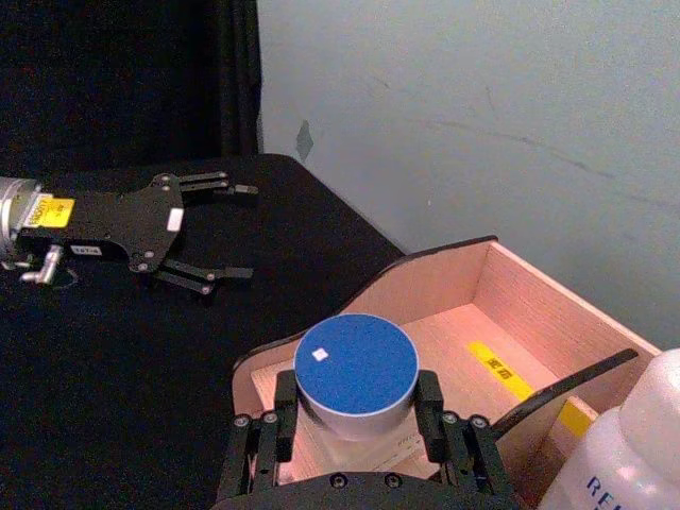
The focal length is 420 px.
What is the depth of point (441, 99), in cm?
42.3
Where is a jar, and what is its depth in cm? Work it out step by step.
Position in the image: (355, 372)
Opposite edges: (313, 327), (404, 417)
Size in pixels = √((404 - 313)² + (417 - 327)²) = 128 px
Actual size ≈ 4.7 cm
Distance from the camera = focal length × actual size / size in pixels = 420 × 4.7 / 128 = 15.4 cm
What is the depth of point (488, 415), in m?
0.230
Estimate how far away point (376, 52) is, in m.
0.501
